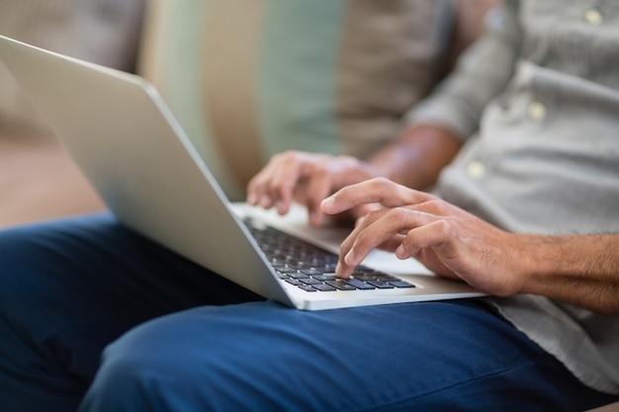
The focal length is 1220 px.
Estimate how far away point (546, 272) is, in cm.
100.4
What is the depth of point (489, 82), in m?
1.380
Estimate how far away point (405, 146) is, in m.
1.378
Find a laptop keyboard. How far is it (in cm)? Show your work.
Position in the image: (313, 265)
Edges: (244, 219), (412, 287)
Apparent size = √((412 - 244)² + (287 - 219)²) = 181 px
Real size ≈ 15.5 cm
Depth = focal length · real size / apparent size = 1220 · 15.5 / 181 = 104.5 cm
